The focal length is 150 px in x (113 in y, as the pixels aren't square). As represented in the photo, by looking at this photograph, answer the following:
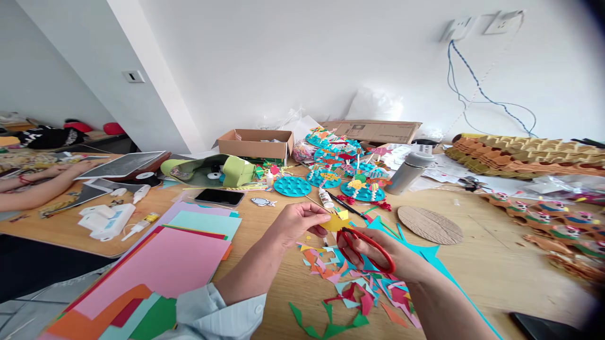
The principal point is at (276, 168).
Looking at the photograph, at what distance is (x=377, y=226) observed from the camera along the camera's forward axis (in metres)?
0.428

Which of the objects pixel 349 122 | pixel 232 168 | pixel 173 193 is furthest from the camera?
pixel 349 122

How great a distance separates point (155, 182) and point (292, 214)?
2.229 feet

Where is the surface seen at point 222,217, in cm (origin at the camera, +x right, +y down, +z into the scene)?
(-16.9, 20.1, 46.1)

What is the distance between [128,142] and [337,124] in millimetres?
1906

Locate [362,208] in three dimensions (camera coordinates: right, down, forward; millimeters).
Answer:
(286, 172, 488)

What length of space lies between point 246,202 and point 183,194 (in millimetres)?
257

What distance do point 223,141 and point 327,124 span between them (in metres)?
0.674

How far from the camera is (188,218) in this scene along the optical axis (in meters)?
0.462

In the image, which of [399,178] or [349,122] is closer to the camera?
[399,178]

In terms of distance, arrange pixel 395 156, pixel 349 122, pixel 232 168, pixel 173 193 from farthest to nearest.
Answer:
pixel 349 122 > pixel 395 156 > pixel 173 193 > pixel 232 168

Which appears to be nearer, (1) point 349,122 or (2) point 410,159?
(2) point 410,159

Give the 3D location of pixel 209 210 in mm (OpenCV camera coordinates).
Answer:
(-223, 181, 493)

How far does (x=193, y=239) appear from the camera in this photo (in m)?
0.383

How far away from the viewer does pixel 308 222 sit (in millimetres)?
236

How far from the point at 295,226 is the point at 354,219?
1.035 ft

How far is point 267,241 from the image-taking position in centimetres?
22.7

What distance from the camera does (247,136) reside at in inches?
32.61

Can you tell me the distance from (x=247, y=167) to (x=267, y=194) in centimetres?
16.4

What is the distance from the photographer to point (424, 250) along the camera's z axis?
1.210 feet

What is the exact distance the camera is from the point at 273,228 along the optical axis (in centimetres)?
24.1

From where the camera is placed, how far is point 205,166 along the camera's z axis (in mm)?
677

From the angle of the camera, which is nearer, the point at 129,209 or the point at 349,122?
the point at 129,209
